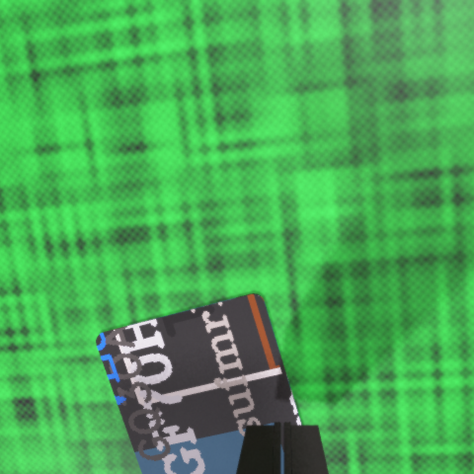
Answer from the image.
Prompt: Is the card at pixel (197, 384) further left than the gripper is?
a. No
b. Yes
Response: b

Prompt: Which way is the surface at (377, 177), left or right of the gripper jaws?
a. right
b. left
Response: a

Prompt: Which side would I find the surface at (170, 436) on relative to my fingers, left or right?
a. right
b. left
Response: b

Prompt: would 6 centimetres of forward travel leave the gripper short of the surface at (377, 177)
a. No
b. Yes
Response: a

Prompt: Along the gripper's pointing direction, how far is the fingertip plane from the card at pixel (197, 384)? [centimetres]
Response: 1.7 centimetres

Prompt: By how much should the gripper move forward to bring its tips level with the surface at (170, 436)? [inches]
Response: 0.5 inches

